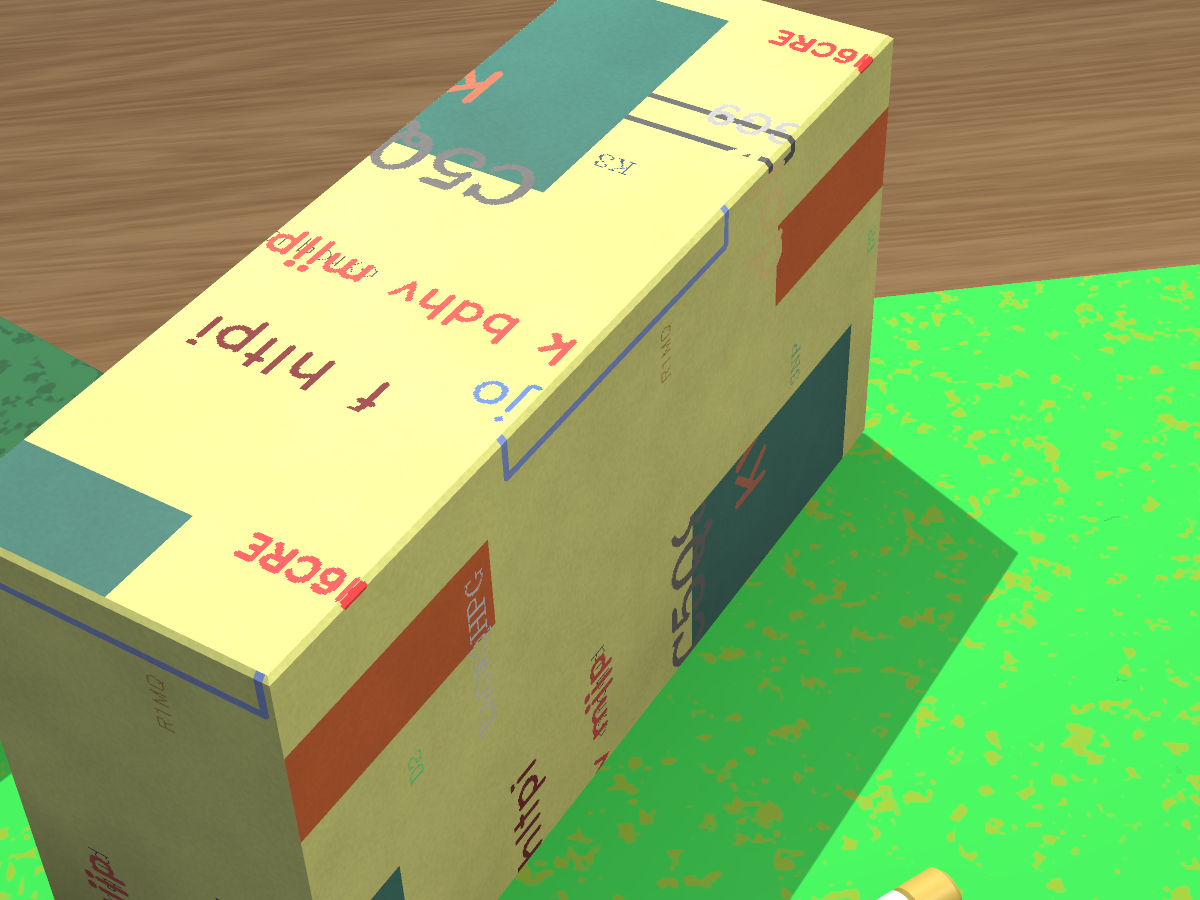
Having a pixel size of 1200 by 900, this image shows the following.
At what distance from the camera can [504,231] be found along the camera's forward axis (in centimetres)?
32.7

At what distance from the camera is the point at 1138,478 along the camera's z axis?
0.417m

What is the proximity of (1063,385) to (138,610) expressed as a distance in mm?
236

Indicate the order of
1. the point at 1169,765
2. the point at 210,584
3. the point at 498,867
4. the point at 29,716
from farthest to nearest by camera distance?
the point at 1169,765 → the point at 498,867 → the point at 29,716 → the point at 210,584

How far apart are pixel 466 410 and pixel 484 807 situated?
2.75 inches

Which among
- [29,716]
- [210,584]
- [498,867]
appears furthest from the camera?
[498,867]

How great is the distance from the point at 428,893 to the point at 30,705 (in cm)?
6.7

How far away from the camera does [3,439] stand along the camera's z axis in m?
0.376

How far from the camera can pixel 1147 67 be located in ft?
7.481

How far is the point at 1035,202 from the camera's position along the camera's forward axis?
2.098m

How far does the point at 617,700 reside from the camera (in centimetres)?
36.1

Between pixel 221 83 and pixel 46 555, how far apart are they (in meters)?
2.107

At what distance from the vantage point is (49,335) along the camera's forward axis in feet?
6.505

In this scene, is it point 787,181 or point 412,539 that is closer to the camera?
point 412,539

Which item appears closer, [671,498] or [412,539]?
[412,539]

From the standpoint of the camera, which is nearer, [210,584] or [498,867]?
[210,584]

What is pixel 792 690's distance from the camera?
14.89 inches

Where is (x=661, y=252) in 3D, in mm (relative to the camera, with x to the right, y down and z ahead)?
(9, -31, 322)

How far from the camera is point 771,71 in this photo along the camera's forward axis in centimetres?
36.0

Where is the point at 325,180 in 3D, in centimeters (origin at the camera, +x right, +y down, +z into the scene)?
(-28.5, -28.0, 216.3)

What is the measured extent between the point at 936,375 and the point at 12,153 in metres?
1.931

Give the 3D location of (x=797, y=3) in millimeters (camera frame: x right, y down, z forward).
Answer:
(228, -516, 2404)
